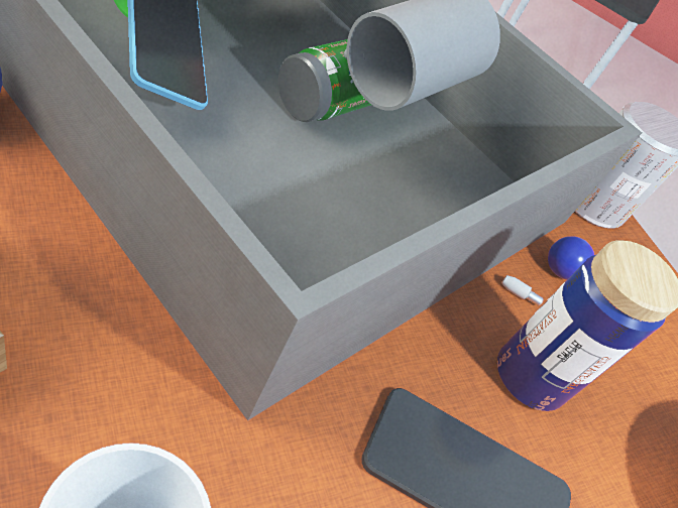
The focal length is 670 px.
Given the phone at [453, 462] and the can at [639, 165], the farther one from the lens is the can.
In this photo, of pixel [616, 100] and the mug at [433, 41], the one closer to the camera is the mug at [433, 41].
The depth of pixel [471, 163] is 679 millimeters.
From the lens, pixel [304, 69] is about 593 millimeters away.
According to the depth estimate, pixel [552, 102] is 622 millimeters from the camera.
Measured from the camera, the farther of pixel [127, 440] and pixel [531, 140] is pixel [531, 140].
